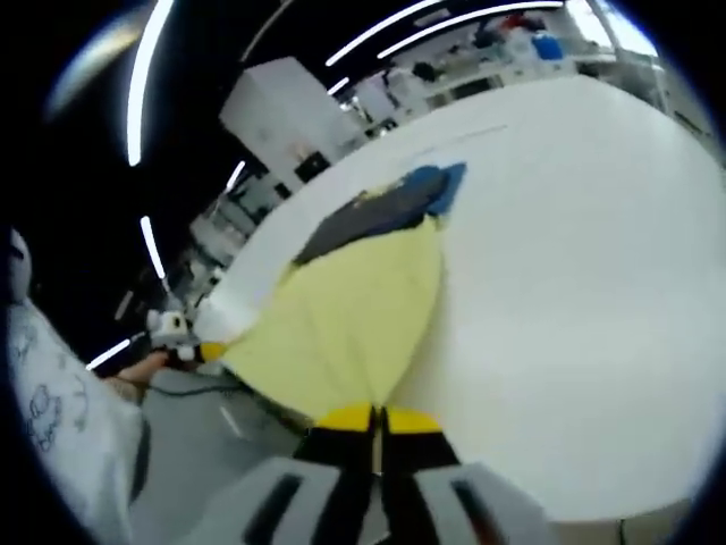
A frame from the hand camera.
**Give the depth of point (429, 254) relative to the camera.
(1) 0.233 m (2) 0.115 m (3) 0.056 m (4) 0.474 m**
(1)

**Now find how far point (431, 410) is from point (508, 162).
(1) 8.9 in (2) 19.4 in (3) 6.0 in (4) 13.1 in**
(4)

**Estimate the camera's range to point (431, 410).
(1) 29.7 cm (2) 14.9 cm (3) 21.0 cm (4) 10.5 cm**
(2)

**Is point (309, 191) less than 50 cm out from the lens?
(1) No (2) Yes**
(1)

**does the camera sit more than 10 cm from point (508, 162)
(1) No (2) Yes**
(2)

